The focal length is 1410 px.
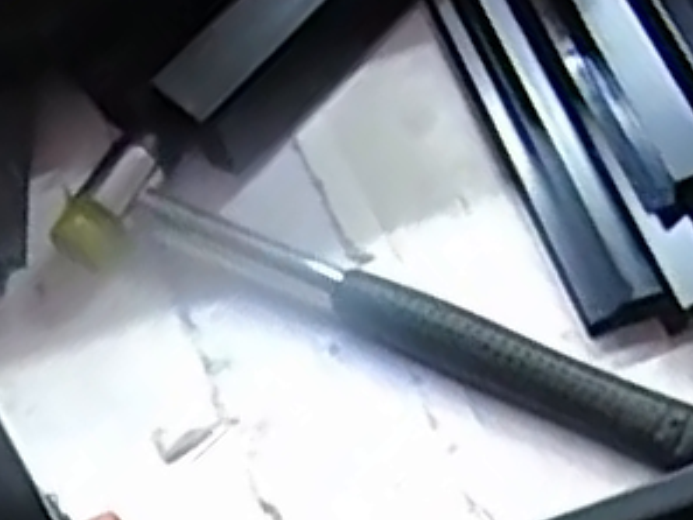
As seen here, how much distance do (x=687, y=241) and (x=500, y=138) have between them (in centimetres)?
8.8

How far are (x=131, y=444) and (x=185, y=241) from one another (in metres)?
0.08

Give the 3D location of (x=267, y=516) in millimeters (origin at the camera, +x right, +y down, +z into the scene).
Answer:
(-26, 85, 463)

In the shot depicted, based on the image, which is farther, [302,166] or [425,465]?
[302,166]

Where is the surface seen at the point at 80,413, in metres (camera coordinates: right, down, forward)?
(-0.092, 0.053, 0.486)

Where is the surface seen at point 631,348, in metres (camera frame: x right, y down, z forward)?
(0.099, 0.031, 0.493)

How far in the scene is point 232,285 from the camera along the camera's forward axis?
51.0cm

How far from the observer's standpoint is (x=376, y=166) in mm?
542

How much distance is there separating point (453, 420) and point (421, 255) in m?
0.07

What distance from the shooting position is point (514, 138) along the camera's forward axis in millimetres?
530

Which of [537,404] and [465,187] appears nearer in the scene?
[537,404]

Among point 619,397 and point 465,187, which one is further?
point 465,187

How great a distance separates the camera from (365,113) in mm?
556

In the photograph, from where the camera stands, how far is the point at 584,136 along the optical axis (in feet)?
1.71

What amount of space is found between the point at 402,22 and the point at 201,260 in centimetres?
13.7

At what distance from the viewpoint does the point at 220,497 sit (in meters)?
0.47

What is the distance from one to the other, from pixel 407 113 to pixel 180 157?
0.298ft

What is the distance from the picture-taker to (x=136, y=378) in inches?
19.42

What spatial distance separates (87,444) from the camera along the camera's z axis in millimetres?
480

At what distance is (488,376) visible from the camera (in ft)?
1.56

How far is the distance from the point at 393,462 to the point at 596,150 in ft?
0.45
